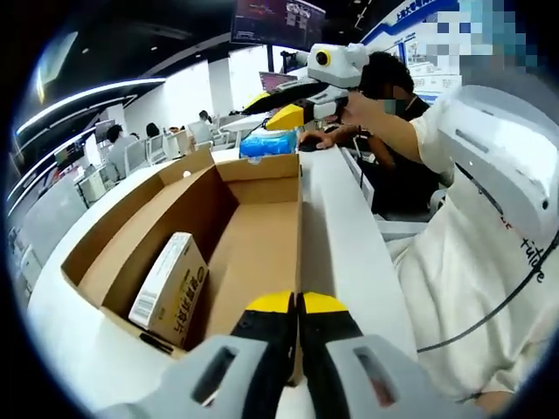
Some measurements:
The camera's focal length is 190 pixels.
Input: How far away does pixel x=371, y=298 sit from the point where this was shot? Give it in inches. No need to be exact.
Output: About 7 inches.
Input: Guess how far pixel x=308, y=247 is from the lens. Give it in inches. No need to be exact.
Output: About 10 inches.
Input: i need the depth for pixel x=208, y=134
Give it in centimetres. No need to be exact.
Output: About 258 centimetres.
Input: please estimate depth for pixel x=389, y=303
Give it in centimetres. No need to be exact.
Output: About 16 centimetres.
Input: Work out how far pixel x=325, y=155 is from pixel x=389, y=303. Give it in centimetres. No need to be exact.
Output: About 50 centimetres.
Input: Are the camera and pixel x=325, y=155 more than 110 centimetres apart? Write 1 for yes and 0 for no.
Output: 0
